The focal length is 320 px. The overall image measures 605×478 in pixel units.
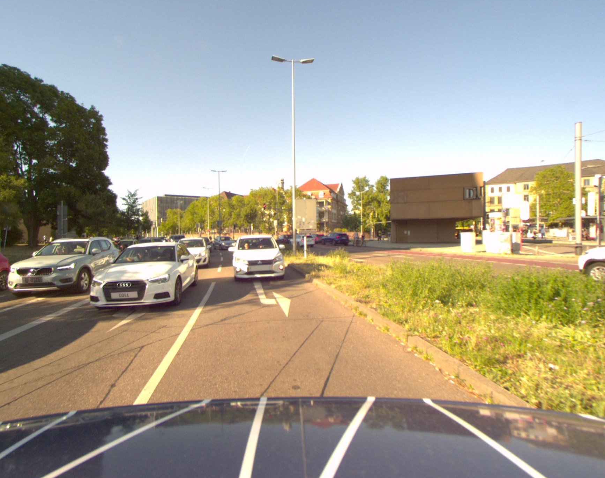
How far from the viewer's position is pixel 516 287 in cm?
543

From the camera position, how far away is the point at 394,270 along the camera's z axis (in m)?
9.30

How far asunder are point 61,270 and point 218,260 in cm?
1243

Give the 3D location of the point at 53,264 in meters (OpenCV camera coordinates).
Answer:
(-6.83, 0.71, 7.90)

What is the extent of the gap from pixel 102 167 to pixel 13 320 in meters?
31.9

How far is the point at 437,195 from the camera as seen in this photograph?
121 feet

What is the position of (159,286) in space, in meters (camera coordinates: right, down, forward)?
(-2.95, 0.97, 6.21)

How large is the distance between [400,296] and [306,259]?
1068 centimetres

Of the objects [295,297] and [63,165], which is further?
[63,165]

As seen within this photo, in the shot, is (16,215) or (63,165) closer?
(16,215)

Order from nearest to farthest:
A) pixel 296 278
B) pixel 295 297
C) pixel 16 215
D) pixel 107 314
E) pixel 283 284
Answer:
pixel 107 314
pixel 295 297
pixel 283 284
pixel 296 278
pixel 16 215

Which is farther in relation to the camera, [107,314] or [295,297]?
[295,297]

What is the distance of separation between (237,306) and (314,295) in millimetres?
2085

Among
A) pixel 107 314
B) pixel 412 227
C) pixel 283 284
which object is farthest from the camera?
pixel 412 227

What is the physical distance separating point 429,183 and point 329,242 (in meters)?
12.8

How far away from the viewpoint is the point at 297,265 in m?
14.4

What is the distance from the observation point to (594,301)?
4969 millimetres

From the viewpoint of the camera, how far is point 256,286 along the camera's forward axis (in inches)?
380

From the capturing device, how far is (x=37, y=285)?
7465mm

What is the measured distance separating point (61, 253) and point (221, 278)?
5406mm

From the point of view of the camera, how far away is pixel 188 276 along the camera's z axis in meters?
8.14

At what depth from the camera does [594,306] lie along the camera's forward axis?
16.4 ft

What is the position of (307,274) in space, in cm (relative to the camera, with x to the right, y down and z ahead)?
(11, 124, 1134)
